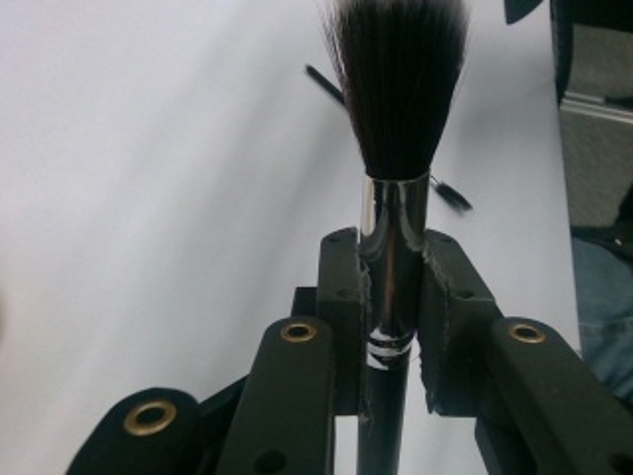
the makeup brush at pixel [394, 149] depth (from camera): 7.8 cm
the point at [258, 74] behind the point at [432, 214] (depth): 7.2 cm
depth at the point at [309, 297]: 8.9 cm
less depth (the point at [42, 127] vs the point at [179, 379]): the point at [179, 379]
